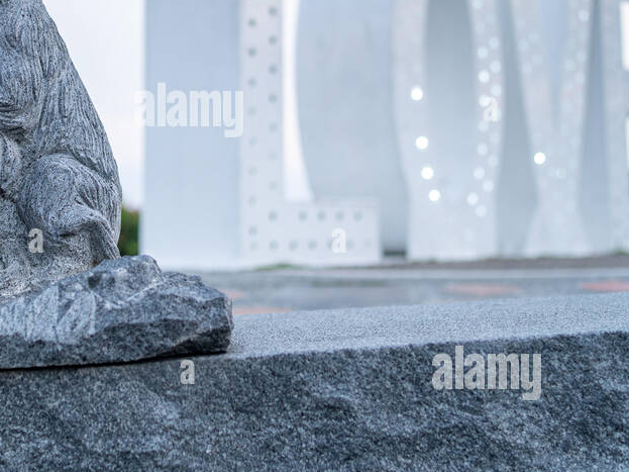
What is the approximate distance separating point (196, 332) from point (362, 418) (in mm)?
528

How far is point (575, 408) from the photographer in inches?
127

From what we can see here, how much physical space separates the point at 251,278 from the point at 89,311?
19.8 ft

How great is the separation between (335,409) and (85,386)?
26.9 inches

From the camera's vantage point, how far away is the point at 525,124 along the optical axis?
457 inches

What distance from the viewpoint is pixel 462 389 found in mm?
3116

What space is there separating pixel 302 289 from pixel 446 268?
2.33m

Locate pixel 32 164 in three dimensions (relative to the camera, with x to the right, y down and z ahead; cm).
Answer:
(-84, -21, 315)

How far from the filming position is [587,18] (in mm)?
12705

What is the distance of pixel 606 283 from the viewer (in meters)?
9.12

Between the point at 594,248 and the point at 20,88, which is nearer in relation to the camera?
the point at 20,88

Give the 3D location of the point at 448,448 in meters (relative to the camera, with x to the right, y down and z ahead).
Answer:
(0.36, 0.58, 3.10)

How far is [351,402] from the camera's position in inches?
118

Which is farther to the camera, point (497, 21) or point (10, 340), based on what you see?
point (497, 21)

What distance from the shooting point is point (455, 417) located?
3.11m

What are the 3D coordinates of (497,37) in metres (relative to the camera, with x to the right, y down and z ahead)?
(1.85, -2.02, 11.17)

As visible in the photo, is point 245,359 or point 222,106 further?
point 222,106

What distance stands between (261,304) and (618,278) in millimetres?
3869

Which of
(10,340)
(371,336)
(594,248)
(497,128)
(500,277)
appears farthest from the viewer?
(594,248)

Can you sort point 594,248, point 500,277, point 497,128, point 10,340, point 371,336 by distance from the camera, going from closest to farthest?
1. point 10,340
2. point 371,336
3. point 500,277
4. point 497,128
5. point 594,248

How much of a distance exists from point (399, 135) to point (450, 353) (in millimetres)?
7404

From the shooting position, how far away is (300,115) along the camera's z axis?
11029mm

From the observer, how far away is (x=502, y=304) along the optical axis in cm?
415
